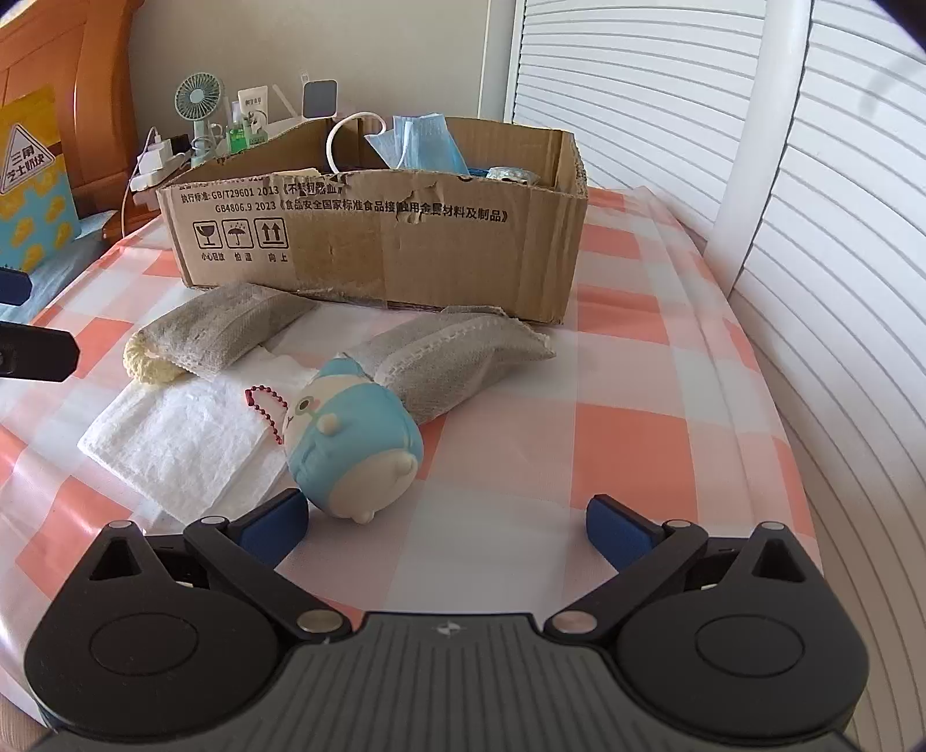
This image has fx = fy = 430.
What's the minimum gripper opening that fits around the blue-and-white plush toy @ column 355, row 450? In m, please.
0.046 meters.
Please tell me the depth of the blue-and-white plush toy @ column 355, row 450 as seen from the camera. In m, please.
0.124 meters.
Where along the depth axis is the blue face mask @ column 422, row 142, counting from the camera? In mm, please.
189 millimeters.
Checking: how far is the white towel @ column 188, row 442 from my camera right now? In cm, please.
16.0 centimeters.
